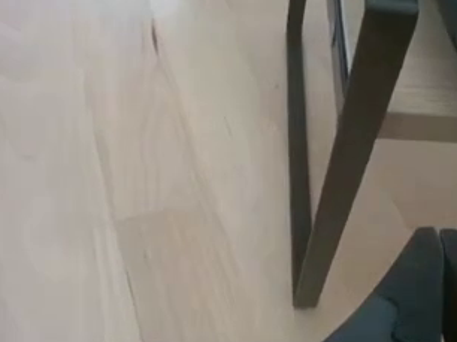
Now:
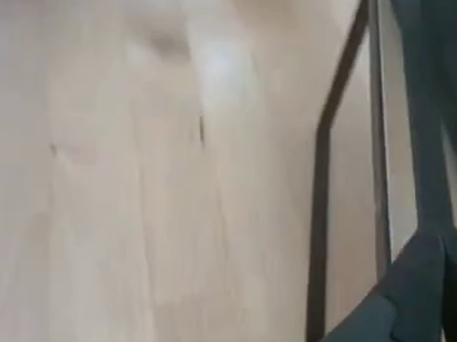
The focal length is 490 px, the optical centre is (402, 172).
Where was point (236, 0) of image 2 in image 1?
out of view
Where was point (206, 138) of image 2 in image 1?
[161, 46]
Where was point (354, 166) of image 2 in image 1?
[332, 67]
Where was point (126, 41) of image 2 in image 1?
out of view
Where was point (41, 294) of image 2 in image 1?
out of view
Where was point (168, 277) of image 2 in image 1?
[127, 192]
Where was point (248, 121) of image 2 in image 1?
[208, 27]
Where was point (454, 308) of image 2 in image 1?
on the gripper
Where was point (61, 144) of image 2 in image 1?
out of view
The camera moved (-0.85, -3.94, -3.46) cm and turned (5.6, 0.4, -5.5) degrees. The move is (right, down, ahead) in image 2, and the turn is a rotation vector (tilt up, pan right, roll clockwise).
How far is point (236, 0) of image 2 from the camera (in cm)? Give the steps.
In image 1: out of view, so can't triangulate
Estimated depth ≈ 45.7 cm
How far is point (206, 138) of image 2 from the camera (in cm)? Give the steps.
In image 1: (161, 46)
Lens distortion: small
Without the rotation = (161, 46) rotated by (-5.6, -0.4, 5.5) degrees = (173, 74)
Parallax in y = 74 − 138 = -64 px
Pixels from centre = 74 − 172 = -98 px
Depth = (focal length × move down − pixels from centre × move ahead) / parallax = (490 × (-3.94) − (-98) × (-3.46)) / (-64) = (-1930.6 − 339.08) / (-64) = -2269.68 / (-64) = 35.5 cm
